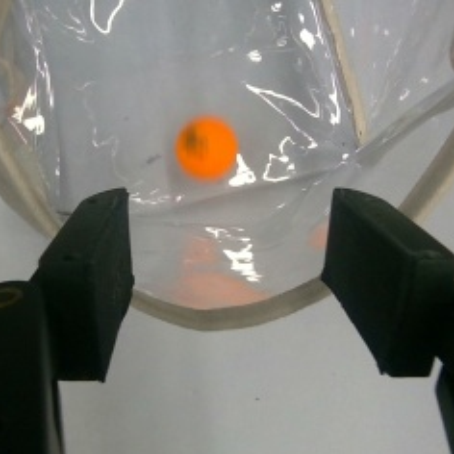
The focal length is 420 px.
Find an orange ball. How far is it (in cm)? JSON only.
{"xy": [206, 139], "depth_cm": 31.1}
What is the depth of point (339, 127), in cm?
31.0
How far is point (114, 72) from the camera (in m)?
0.313
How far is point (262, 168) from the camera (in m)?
0.311
